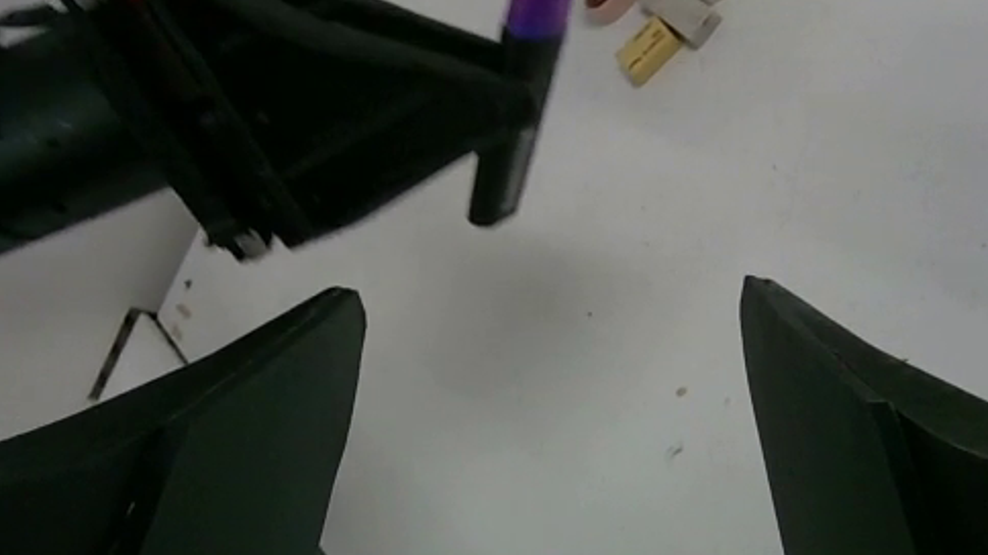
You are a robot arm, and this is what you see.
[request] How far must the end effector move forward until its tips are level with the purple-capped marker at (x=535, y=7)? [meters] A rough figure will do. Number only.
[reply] 0.12
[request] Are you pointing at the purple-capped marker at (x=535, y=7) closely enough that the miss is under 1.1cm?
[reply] Nope.
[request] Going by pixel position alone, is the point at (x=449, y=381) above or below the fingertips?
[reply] Below.
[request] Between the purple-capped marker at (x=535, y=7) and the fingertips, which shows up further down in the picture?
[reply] The fingertips.
